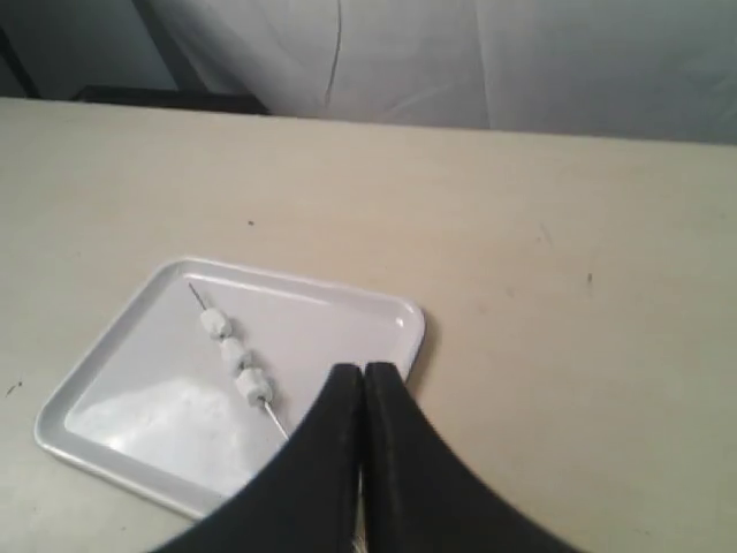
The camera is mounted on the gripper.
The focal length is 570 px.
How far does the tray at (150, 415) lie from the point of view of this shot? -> Roughly 42.4 centimeters.
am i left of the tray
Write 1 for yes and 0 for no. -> 0
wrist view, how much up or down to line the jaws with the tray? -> Should be 18.9 centimeters down.
